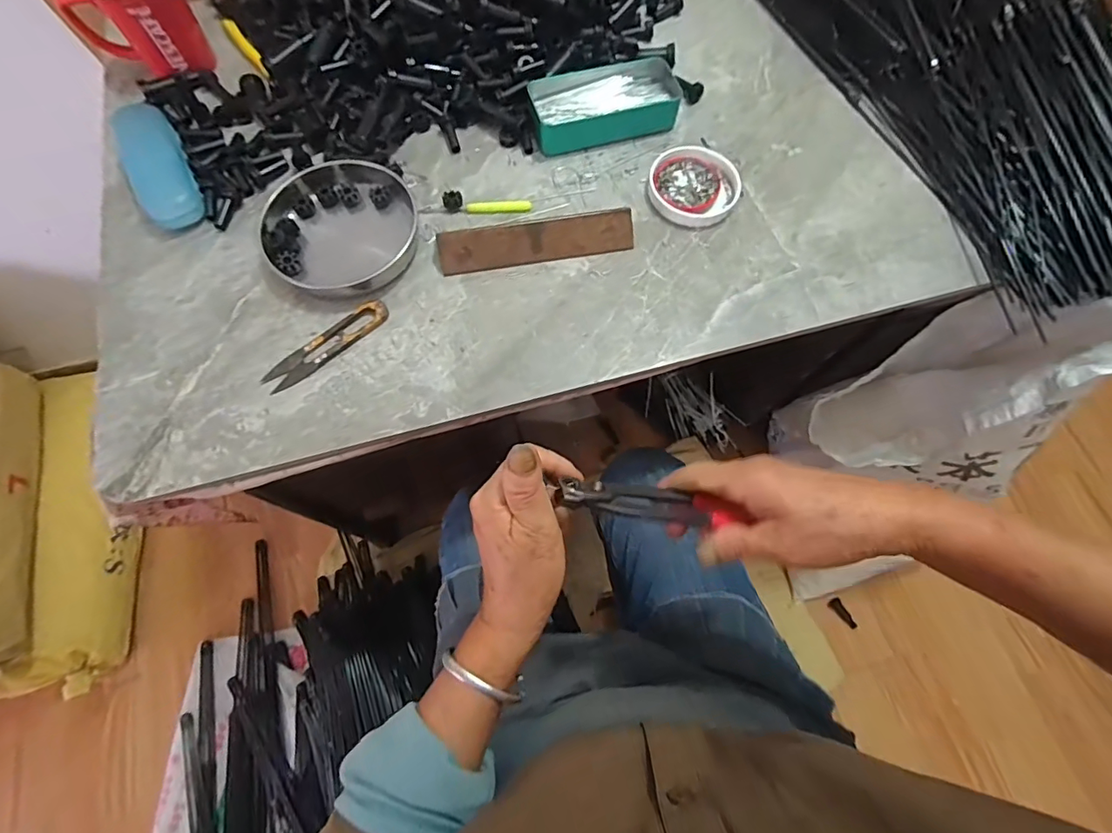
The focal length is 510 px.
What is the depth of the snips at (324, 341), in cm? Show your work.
Edges: (263, 383), (384, 302)
Actual size ≈ 12.5 cm
Size in the image = sqrt((384 - 263)^2 + (383 - 302)^2) = 146 px
Distance = focal length * actual size / size in the image = 510 * 12.5 / 146 = 43.7 cm
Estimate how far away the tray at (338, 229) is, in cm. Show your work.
Edges: (259, 229), (417, 229)
Actual size ≈ 14.7 cm
Size in the image = 417 - 259 = 158 px
Distance = focal length * actual size / size in the image = 510 * 14.7 / 158 = 47.4 cm
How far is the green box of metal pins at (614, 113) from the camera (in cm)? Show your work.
Edges: (534, 120), (681, 90)
Actual size ≈ 15.8 cm
Size in the image = sqrt((681 - 534)^2 + (120 - 90)^2) = 150 px
Distance = focal length * actual size / size in the image = 510 * 15.8 / 150 = 53.7 cm
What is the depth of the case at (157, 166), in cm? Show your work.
Edges: (130, 103), (181, 230)
Actual size ≈ 13.1 cm
Size in the image = sqrt((181 - 130)^2 + (230 - 103)^2) = 137 px
Distance = focal length * actual size / size in the image = 510 * 13.1 / 137 = 48.8 cm
